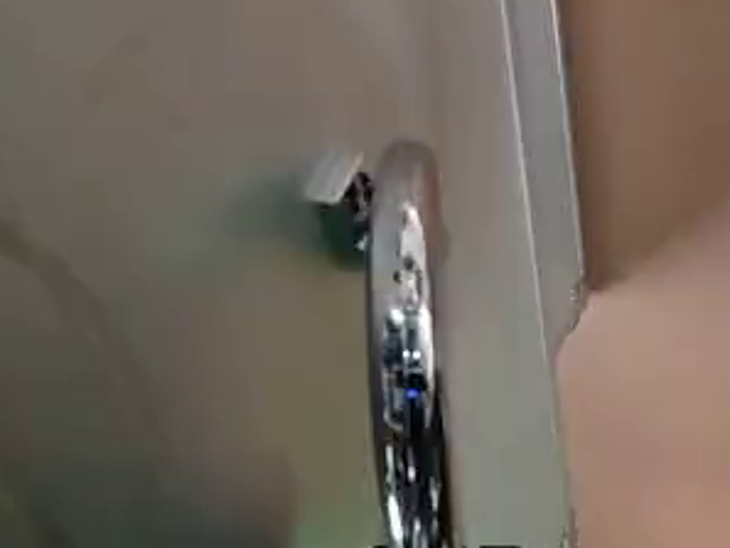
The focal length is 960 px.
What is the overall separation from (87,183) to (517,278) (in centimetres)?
17.1

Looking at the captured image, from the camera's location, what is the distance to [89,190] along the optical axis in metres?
0.134

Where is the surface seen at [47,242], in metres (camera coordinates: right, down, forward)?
(-0.040, -0.004, 0.129)

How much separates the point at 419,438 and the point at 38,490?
0.163 feet

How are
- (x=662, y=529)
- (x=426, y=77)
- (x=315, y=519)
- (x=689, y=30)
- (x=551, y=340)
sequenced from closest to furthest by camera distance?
(x=315, y=519) < (x=426, y=77) < (x=689, y=30) < (x=551, y=340) < (x=662, y=529)

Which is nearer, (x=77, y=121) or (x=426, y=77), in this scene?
(x=77, y=121)

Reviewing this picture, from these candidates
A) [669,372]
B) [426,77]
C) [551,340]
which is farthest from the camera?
[669,372]

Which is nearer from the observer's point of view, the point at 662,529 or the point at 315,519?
the point at 315,519

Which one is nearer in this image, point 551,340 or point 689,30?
point 689,30

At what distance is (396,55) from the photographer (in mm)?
209

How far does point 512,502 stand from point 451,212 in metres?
0.097

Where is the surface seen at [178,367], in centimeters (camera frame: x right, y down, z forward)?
(-2.8, 1.4, 15.0)

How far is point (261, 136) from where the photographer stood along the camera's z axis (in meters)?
0.166

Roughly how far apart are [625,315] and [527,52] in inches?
5.83

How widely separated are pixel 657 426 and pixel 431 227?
1.037 feet

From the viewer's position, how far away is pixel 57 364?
13.1 cm

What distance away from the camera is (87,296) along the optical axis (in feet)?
0.443

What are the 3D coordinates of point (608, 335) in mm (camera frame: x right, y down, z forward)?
(106, 27, 406)

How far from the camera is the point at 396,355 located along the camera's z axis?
133 mm

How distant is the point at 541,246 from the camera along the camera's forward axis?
0.334 meters

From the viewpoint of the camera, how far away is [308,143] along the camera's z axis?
0.583 feet

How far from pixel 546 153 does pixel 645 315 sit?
0.323 ft

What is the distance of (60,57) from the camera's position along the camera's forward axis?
0.129m
